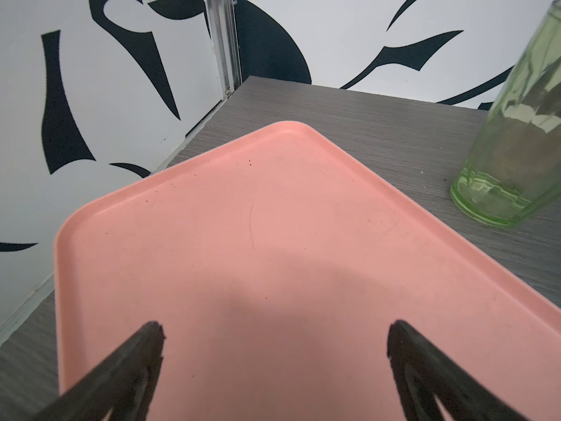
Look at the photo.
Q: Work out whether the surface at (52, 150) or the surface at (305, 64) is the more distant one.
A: surface at (305, 64)
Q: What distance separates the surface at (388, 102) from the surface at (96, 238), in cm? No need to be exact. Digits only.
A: 40
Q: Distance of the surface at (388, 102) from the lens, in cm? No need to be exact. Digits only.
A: 36
